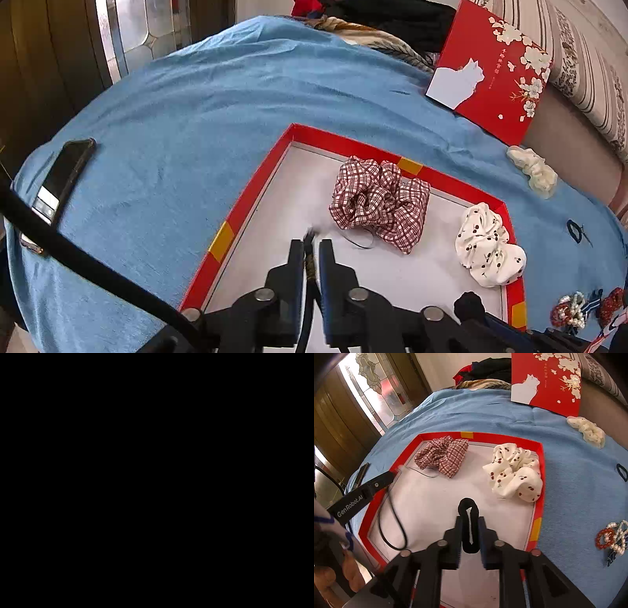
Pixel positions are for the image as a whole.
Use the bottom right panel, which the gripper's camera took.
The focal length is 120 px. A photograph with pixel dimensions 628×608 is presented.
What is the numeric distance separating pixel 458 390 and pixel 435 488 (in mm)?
507

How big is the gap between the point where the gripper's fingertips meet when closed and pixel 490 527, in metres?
0.027

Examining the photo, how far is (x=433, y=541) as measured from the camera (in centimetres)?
13.9

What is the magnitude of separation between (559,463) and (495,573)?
19.1 centimetres

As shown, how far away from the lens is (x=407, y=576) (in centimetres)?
4.8

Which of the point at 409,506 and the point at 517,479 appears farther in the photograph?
the point at 409,506

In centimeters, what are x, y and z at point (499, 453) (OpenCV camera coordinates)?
(3.8, -4.4, 14.7)

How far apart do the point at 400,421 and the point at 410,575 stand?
0.601m

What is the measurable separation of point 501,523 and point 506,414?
0.279 meters

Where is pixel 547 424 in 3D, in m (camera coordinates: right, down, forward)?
(0.189, -0.152, 0.217)

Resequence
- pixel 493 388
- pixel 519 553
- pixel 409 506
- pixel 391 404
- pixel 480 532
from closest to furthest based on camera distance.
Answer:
pixel 519 553 → pixel 480 532 → pixel 409 506 → pixel 493 388 → pixel 391 404

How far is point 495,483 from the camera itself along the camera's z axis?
5.11 inches

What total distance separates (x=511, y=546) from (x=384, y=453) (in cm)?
42.3

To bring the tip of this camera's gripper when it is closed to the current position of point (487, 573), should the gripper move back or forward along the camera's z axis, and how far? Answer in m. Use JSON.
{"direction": "back", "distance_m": 0.023}

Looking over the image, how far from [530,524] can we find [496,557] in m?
0.076

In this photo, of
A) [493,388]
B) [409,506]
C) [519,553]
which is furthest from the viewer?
[493,388]

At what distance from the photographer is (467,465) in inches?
7.49

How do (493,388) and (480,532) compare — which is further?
(493,388)

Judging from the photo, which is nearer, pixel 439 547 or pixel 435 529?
pixel 439 547

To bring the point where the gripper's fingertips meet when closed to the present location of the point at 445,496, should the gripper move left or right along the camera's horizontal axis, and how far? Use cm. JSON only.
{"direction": "left", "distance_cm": 3.6}

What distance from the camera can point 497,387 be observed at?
36.8 centimetres

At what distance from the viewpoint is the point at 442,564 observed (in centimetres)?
6.3

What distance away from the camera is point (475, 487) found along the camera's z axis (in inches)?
6.54

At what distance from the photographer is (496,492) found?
130mm

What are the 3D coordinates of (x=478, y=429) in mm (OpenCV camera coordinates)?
(20, -129, 243)

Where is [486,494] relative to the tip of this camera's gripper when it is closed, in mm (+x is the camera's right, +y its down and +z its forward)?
(21, -27, 27)

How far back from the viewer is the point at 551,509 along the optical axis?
129 mm
